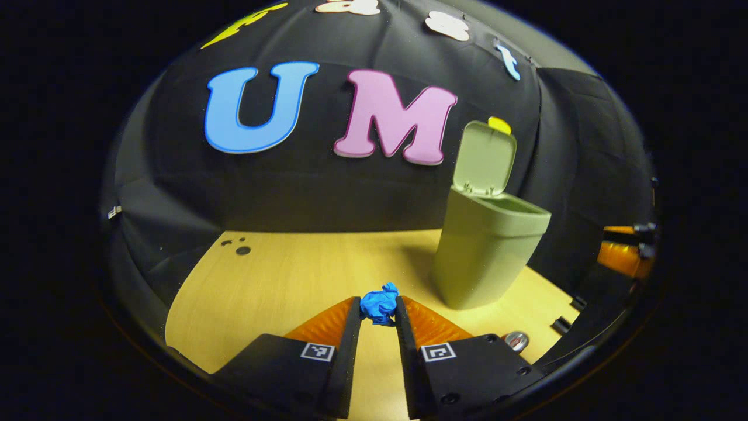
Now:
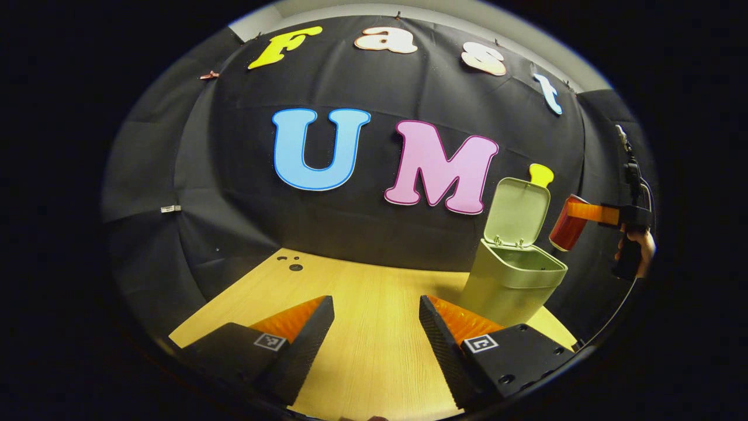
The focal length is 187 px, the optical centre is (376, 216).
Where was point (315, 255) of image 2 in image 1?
[262, 233]
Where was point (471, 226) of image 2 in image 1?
[432, 178]
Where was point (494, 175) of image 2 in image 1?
[452, 126]
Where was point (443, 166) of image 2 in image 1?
[400, 114]
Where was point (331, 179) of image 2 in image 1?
[270, 135]
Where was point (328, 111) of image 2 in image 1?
[271, 66]
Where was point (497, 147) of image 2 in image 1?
[455, 98]
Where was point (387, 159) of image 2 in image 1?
[337, 109]
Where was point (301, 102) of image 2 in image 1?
[244, 62]
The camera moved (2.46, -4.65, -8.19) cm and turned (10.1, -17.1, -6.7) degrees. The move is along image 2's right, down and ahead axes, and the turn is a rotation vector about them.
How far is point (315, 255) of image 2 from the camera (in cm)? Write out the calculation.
In image 1: (262, 233)
Lens distortion: too large to triangulate
Depth by eye ≈ 75.2 cm
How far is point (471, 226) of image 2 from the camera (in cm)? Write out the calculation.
In image 1: (432, 178)
Lens distortion: too large to triangulate
Depth by eye ≈ 60.8 cm
